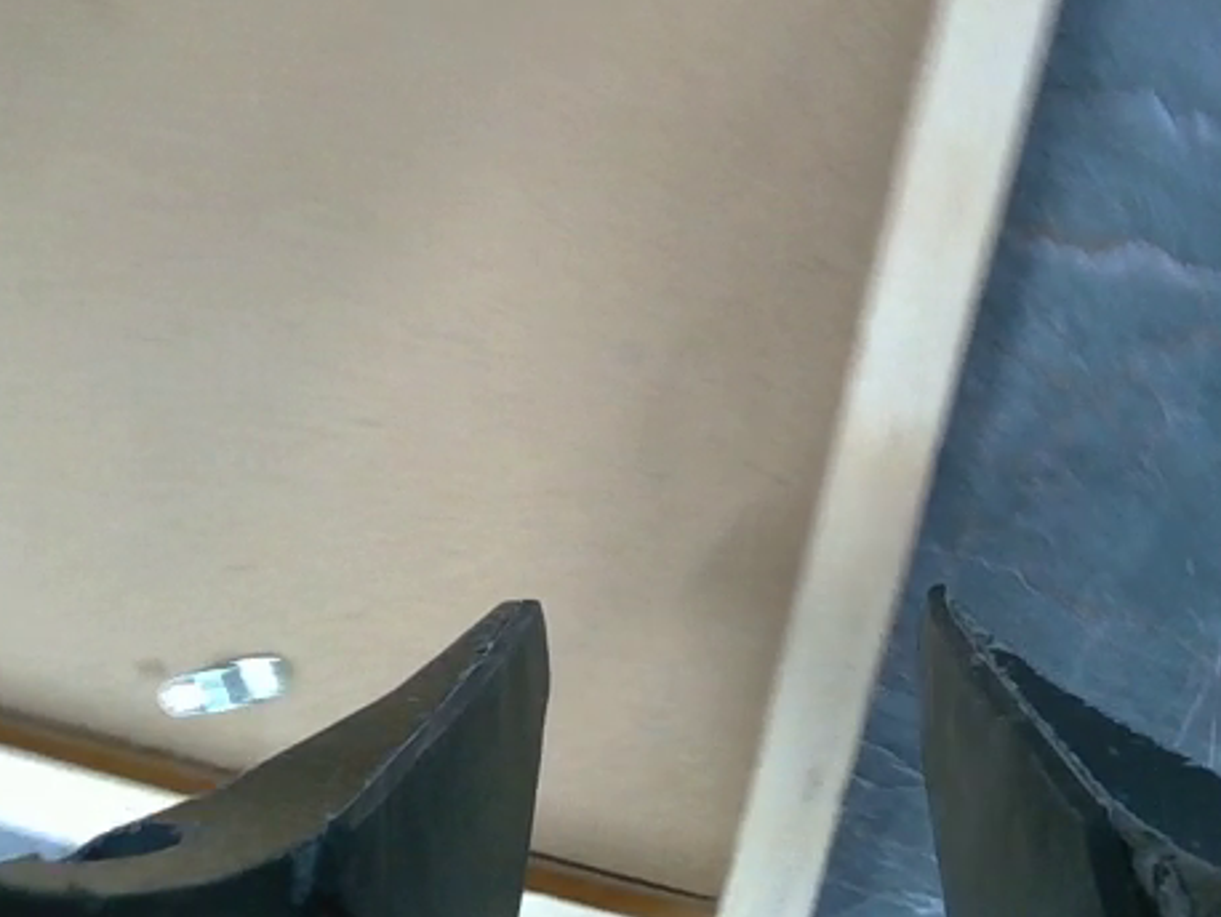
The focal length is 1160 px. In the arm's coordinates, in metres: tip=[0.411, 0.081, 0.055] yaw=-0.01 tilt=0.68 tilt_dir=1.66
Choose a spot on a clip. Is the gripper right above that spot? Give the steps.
Clip: pixel (217, 686)
Where the gripper would land: (753, 544)
Gap right in the picture: about -0.096 m
Gap up in the picture: about -0.029 m
Picture right, in the arm's axes = (cos(yaw), sin(yaw)) = (cos(-0.01), sin(-0.01)) = (1.000, -0.010)
Picture up, in the arm's axes = (-sin(yaw), cos(yaw)) = (0.010, 1.000)
Move = gap right * picture right + gap up * picture up = -0.096 * (1.000, -0.010) + (-0.029) * (0.010, 1.000) = (-0.096, -0.028) m
New position = tip + move = (0.411, 0.081) + (-0.096, -0.028) = (0.315, 0.053) m
Distance to move = sqrt((-0.096)^2 + (-0.028)^2) = 0.100 m
Lined up (within 0.02 m)? 0.100 >= 0.02, so no
